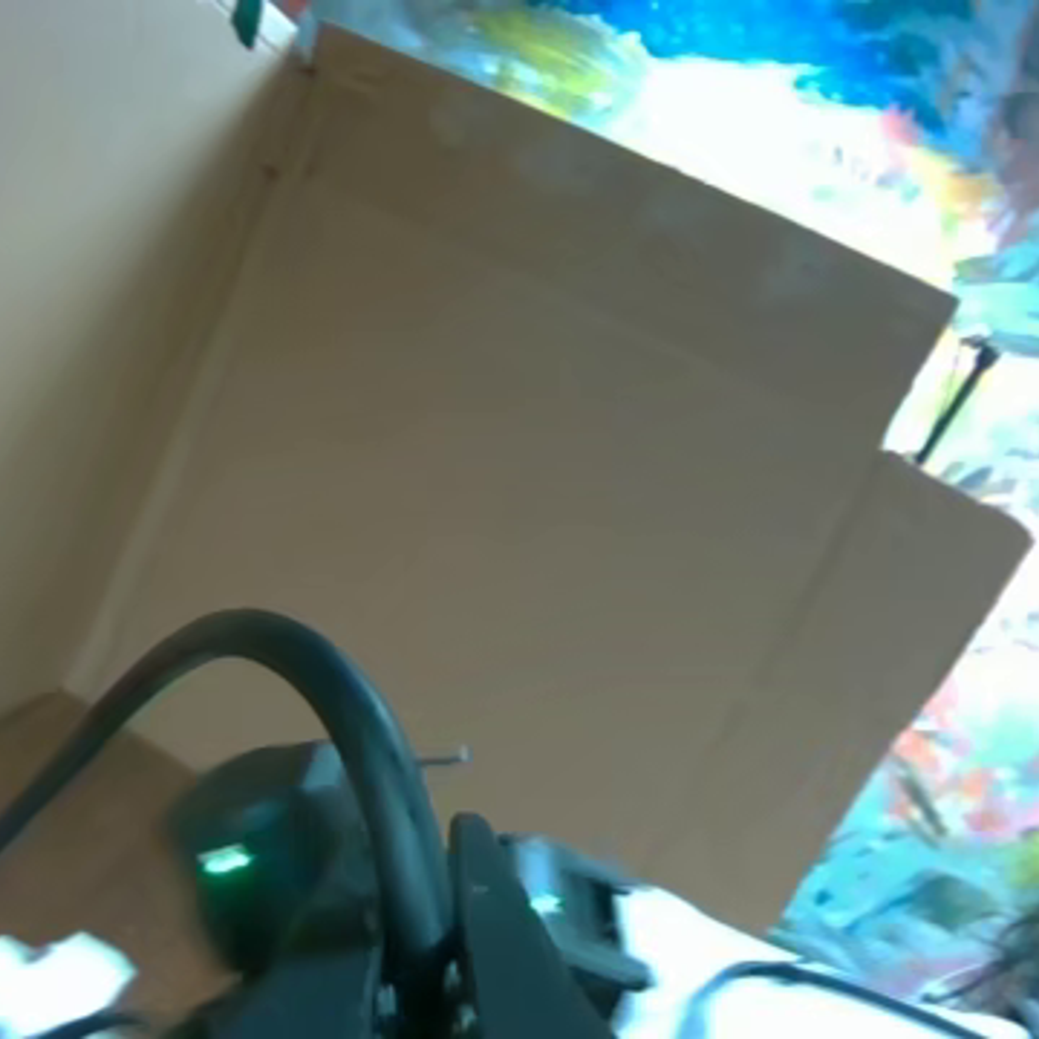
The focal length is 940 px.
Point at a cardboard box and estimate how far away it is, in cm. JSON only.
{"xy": [601, 434], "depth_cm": 87.8}
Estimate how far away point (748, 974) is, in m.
0.34
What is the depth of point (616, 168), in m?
0.83
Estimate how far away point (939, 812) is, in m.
2.17
